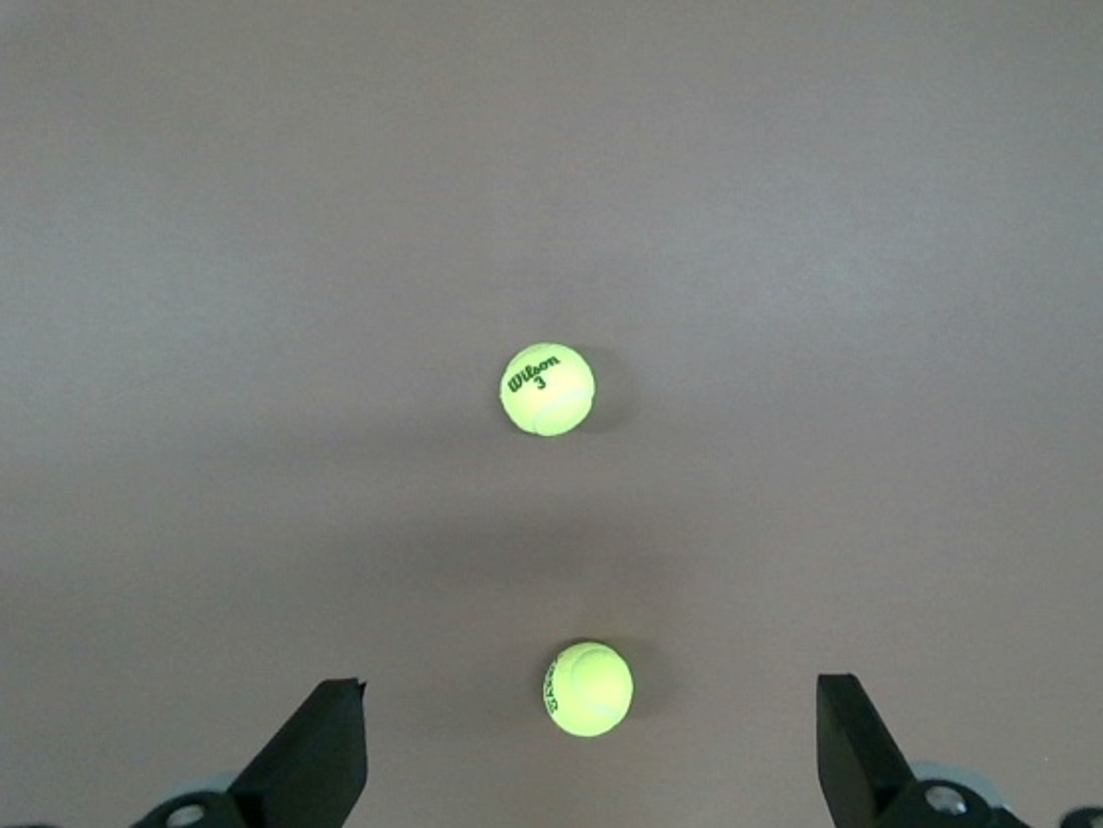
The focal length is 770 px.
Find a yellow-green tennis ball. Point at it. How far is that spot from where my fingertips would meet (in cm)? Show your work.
Where the fingertips would meet: pixel (590, 689), depth ≈ 16.4 cm
Yellow-green tennis ball: pixel (590, 679), depth ≈ 56.2 cm
Ahead = object depth − fingertip depth = 56.2 − 16.4 = 39.8 cm
Right of the fingertips ≈ -2.7 cm
Down from the fingertips ≈ 13.8 cm
Total distance = √(ahead² + right² + down²) = √(39.8² + (-2.7)² + 13.8²) = 42.2 cm
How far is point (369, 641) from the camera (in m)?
0.625
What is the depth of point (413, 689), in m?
0.627
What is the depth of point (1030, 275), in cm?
57.4
